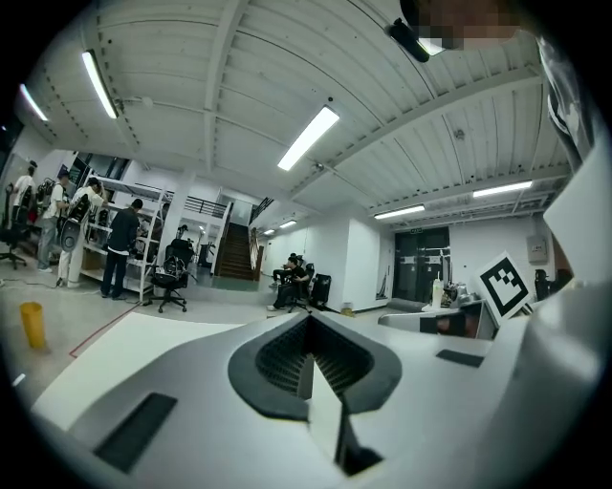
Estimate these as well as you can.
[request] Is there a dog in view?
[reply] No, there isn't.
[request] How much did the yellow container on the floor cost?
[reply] The photo can't tell me what it cost.
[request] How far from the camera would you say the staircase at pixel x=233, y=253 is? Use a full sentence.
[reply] The camera is separated from the staircase at pixel x=233, y=253 by 452 centimeters.
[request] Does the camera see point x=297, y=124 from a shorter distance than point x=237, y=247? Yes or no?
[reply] Yes.
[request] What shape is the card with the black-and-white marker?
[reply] Square.
